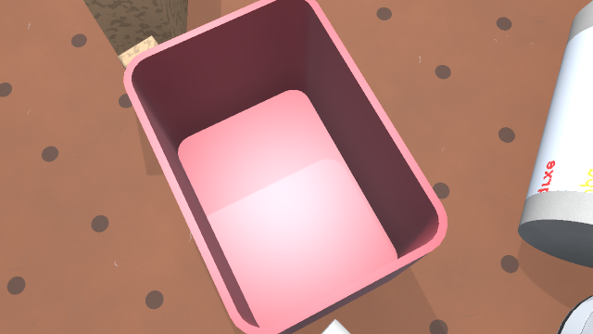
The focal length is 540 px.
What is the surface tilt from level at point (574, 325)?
90°.
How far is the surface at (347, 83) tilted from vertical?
0°.
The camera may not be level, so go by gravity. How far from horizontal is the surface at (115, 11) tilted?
90°.
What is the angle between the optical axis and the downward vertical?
18°.
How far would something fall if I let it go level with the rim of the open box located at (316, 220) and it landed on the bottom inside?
9 centimetres.
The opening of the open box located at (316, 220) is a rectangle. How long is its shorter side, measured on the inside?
9 centimetres.
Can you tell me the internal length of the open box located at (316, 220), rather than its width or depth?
13 centimetres.
